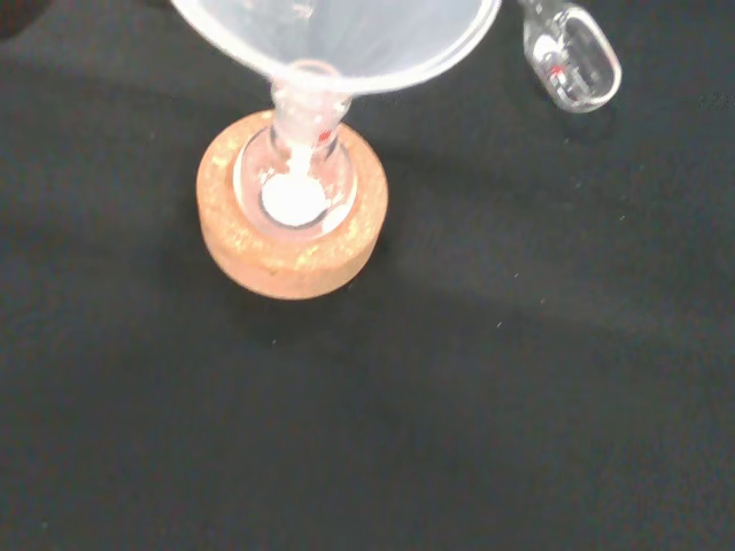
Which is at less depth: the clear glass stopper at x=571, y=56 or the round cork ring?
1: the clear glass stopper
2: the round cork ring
2
